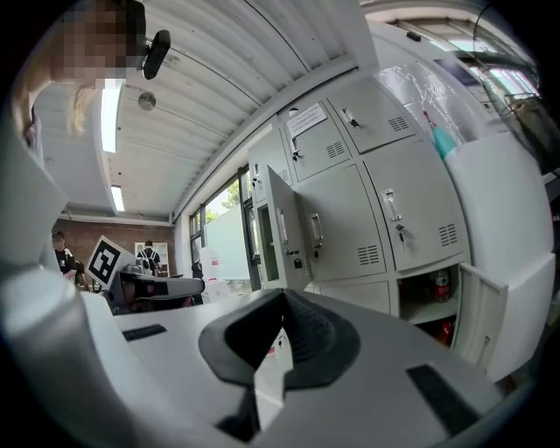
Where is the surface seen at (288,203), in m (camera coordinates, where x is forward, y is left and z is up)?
(0.486, -0.019, 0.082)

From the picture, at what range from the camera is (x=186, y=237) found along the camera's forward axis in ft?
10.874

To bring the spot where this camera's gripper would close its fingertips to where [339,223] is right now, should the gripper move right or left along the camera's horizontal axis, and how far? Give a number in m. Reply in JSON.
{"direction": "right", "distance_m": 0.219}

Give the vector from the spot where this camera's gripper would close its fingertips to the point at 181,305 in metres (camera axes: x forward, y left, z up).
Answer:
(0.062, 0.163, -0.081)

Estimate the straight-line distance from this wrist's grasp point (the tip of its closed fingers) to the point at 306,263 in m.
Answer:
0.423

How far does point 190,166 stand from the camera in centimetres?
208.4

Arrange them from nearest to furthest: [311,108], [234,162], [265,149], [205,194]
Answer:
1. [311,108]
2. [265,149]
3. [234,162]
4. [205,194]

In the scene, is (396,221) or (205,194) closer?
(396,221)

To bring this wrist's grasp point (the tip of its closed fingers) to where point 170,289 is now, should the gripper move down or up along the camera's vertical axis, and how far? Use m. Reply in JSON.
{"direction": "down", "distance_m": 0.037}

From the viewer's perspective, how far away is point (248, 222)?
1.903 m

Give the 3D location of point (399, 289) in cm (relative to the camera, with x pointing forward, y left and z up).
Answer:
(35.3, -41.3, -22.6)

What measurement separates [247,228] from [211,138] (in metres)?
1.509

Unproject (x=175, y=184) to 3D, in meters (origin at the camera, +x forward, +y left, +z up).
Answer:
(2.394, 2.392, 0.920)

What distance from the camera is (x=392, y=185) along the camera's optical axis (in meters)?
0.370

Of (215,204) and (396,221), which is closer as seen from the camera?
(396,221)

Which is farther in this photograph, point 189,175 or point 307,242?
point 189,175

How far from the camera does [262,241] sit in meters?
0.731

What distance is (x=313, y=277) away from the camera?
1.723 ft

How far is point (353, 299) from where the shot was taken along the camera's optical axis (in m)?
0.427

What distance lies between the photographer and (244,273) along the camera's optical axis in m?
1.995

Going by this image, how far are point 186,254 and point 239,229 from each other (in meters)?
2.376

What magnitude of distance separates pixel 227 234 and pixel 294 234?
2.163 m

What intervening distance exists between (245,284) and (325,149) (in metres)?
2.123

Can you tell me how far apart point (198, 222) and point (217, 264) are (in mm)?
2204

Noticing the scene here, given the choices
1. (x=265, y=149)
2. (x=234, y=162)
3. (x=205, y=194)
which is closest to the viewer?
(x=265, y=149)

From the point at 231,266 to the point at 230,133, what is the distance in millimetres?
2190

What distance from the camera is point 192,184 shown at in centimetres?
249.9
